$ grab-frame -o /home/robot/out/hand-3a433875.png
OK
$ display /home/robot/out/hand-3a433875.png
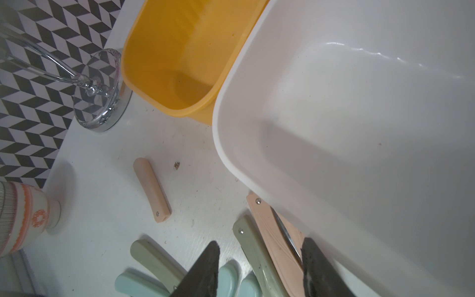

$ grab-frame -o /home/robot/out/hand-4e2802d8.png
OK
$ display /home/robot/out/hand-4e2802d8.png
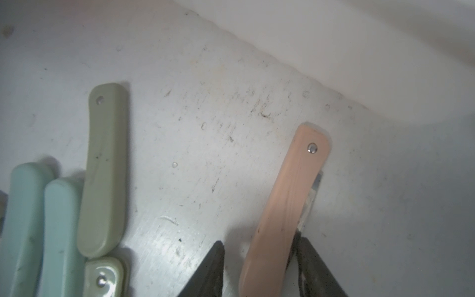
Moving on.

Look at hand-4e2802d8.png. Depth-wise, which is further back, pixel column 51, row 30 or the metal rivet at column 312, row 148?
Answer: Pixel column 51, row 30.
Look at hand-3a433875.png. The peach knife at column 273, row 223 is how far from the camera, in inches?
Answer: Around 6.2 in.
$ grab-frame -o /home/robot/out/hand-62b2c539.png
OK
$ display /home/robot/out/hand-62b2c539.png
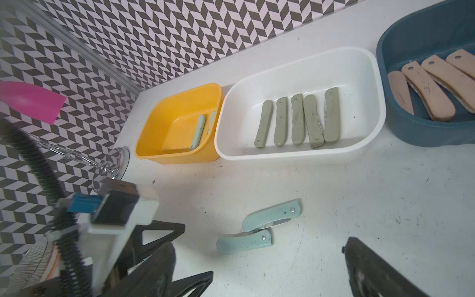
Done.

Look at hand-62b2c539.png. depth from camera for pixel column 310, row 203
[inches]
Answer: Around 9.2 in.
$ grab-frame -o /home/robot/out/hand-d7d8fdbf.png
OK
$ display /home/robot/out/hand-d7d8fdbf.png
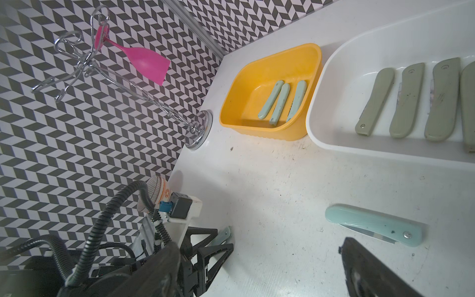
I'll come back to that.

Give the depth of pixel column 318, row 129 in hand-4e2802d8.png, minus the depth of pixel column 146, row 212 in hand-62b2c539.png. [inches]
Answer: -2.6 in.
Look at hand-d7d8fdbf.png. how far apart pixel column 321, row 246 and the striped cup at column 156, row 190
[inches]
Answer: Around 18.7 in.
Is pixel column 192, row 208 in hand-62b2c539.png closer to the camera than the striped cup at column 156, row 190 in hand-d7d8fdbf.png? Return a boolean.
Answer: True
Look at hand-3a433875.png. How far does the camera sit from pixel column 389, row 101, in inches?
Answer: Around 5.4 in.
